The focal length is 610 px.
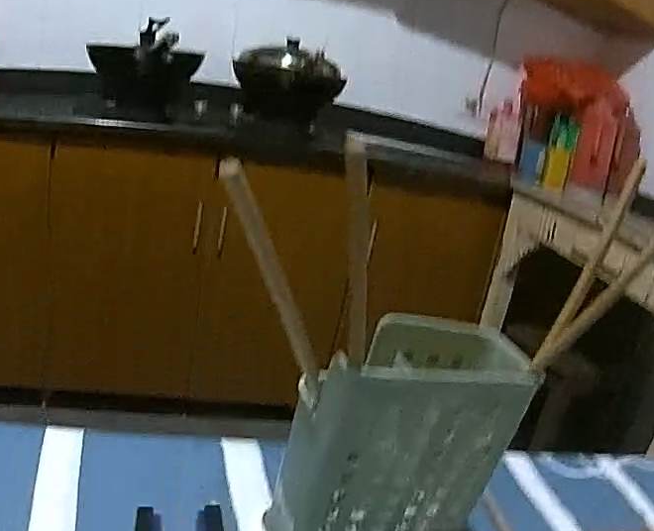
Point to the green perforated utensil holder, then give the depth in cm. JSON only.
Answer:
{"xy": [399, 446], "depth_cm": 32.0}

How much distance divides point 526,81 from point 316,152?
3.672 ft

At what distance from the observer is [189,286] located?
1476 mm

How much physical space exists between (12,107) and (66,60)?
42.7 cm

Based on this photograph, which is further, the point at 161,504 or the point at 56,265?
the point at 56,265

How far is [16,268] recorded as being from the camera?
4.337 feet

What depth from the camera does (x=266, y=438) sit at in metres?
1.57

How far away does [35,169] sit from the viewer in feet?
4.16

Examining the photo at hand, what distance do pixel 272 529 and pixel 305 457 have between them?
0.07m

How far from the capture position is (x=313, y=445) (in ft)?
1.03

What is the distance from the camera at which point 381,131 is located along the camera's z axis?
2.09 metres

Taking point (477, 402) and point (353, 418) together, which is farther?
point (477, 402)

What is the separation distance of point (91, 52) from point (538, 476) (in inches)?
57.18

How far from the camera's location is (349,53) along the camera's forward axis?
198.6 cm

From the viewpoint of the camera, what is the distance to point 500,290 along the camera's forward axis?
5.374 feet

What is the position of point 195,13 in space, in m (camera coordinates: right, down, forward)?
(-0.370, -0.815, 1.797)

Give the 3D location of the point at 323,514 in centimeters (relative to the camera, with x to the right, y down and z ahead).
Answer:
(0.2, 13.9, 32.5)

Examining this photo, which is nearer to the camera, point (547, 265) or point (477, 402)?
point (477, 402)
